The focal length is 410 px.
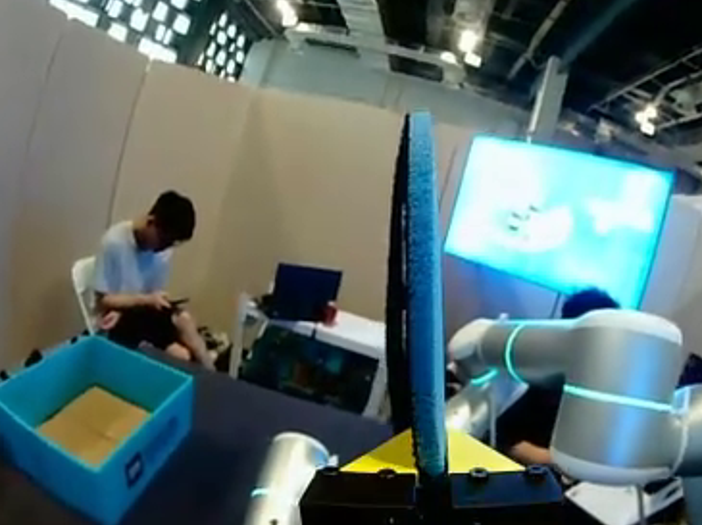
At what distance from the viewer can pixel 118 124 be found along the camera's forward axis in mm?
2081

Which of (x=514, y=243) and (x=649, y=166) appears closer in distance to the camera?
(x=649, y=166)

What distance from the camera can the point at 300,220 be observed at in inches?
103.58

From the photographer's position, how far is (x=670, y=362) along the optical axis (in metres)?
0.29

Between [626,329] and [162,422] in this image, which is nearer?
[626,329]

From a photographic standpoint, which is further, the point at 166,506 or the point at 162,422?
the point at 162,422

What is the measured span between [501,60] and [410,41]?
5.224 ft

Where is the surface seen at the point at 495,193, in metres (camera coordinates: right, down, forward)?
(0.713, -0.353, 1.926)

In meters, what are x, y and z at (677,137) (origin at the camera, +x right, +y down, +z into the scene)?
(5.692, -2.360, 5.279)

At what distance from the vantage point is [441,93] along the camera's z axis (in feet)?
22.07

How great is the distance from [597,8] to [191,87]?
4.72 metres

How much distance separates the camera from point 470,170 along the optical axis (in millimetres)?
2046

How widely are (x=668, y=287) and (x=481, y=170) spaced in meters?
1.35

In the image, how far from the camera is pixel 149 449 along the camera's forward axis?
62.4cm

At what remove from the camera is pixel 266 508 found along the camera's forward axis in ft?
1.53

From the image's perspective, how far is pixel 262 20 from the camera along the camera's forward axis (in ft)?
21.56

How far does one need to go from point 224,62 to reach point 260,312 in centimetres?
643.3

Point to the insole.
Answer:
[422, 285]
